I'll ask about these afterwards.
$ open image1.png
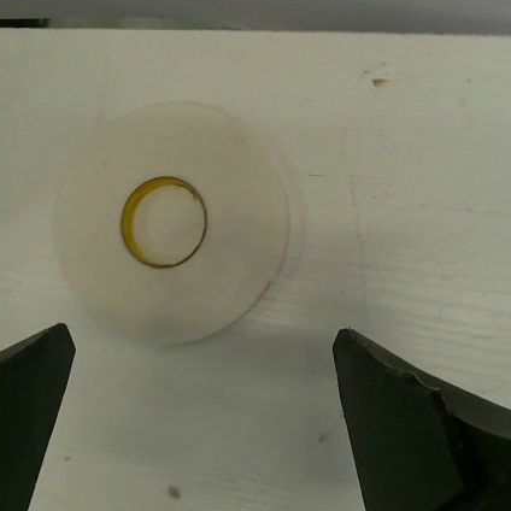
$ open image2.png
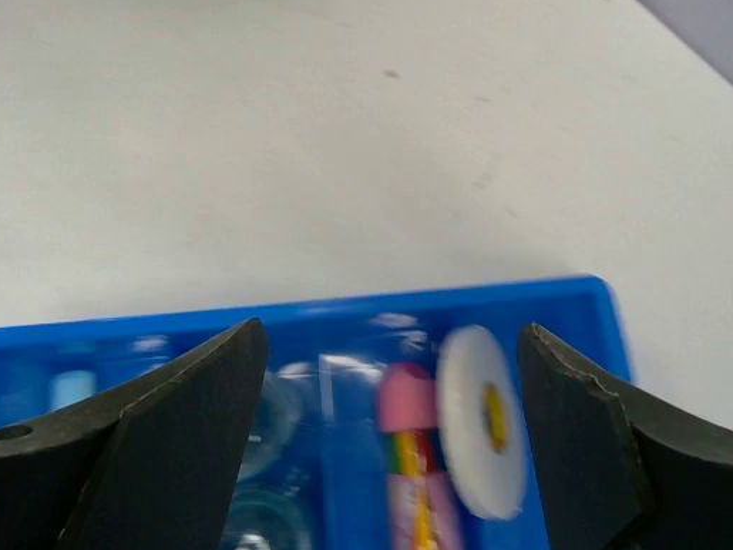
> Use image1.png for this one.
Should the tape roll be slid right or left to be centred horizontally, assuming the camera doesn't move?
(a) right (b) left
(a)
